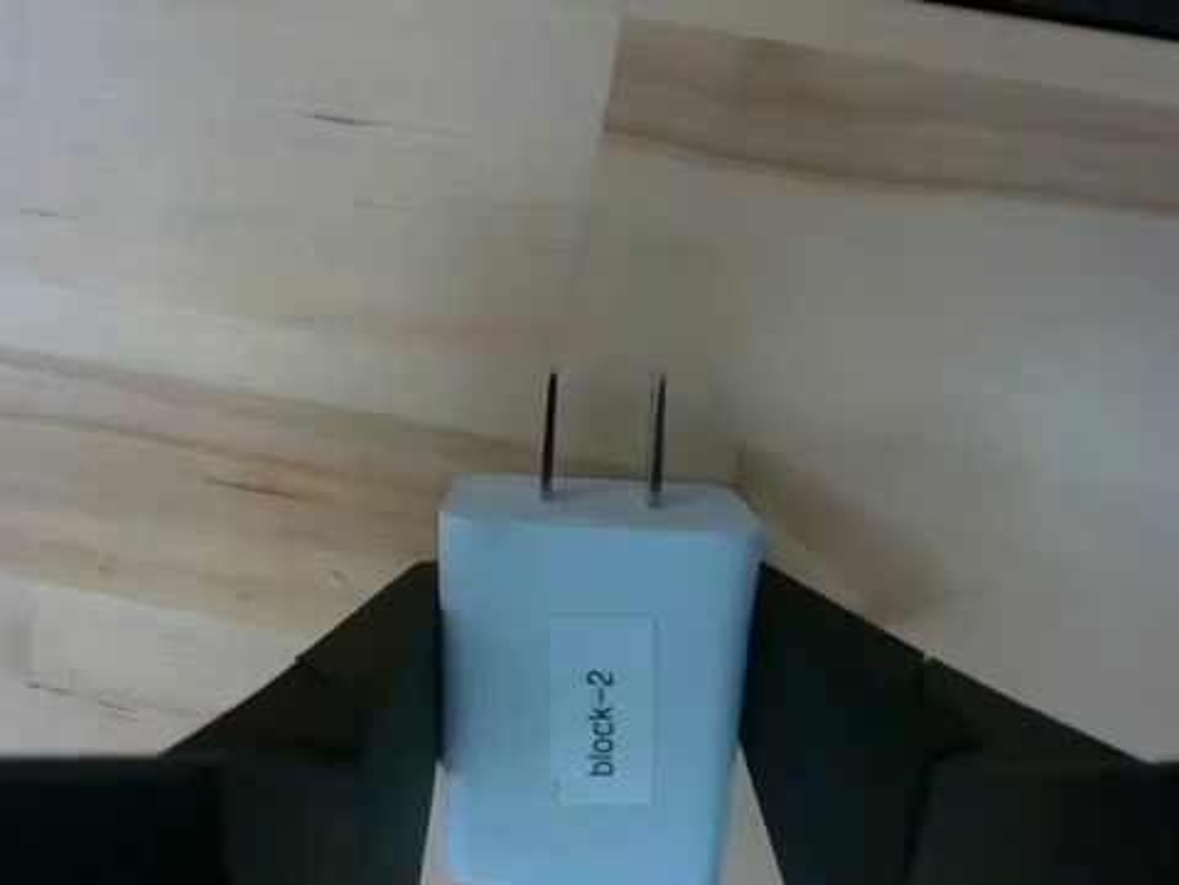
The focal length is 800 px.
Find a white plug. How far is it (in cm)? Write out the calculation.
Location: (595, 566)
Endpoints: (443, 630), (747, 630)
Size in pixels = 747 - 443 = 304 px
Actual size ~ 3.2 cm
Distance from the camera = focal length * actual size / size in pixels = 800 * 3.2 / 304 = 8.4 cm
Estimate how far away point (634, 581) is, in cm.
8.2
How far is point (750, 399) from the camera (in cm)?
10.1
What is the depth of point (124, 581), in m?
0.11
